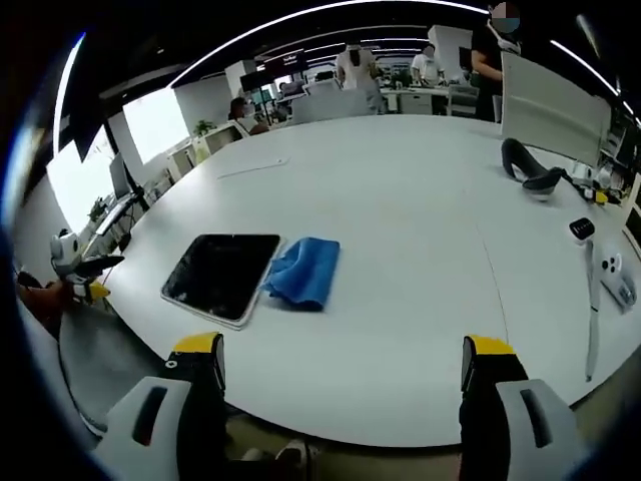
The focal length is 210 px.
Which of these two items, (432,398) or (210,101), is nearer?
(432,398)

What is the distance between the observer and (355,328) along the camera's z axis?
0.21 meters

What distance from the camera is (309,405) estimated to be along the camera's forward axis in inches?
6.25

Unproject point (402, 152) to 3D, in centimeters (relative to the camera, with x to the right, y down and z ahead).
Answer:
(19.1, -25.5, 52.5)

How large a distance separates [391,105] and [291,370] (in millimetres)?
3208

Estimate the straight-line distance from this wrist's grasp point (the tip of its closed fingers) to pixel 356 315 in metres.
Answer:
0.10

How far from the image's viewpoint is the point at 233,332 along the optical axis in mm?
229

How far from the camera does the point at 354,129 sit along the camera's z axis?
2.543ft

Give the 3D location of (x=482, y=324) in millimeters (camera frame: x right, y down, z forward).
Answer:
(165, 88, 179)

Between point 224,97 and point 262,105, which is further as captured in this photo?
point 224,97

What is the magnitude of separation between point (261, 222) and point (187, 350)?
33.2cm

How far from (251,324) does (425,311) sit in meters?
0.21

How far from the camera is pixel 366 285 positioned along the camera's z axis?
0.819 feet

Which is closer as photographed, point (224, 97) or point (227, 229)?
point (227, 229)

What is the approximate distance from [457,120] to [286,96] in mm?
3002

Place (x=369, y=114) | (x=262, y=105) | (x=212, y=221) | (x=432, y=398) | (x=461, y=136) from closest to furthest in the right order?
(x=432, y=398) → (x=212, y=221) → (x=461, y=136) → (x=369, y=114) → (x=262, y=105)

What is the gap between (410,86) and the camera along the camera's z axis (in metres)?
2.38

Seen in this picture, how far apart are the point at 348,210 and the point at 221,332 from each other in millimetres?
277

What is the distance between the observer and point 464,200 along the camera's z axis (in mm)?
332

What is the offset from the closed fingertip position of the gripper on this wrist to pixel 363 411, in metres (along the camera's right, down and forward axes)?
(0.016, 0.098, 0.020)

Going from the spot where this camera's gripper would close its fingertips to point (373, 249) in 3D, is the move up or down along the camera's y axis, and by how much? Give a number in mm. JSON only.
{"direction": "up", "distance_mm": 49}

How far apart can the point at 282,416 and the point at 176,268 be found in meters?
0.34

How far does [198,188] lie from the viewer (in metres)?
0.66

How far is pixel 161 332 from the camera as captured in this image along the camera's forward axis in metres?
0.24

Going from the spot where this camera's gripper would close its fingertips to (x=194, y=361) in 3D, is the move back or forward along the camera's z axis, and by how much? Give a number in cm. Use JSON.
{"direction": "back", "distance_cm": 5.9}

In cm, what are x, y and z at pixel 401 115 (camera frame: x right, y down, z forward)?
(34.6, -65.8, 89.2)

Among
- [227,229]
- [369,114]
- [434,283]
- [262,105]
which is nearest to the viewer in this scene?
[434,283]
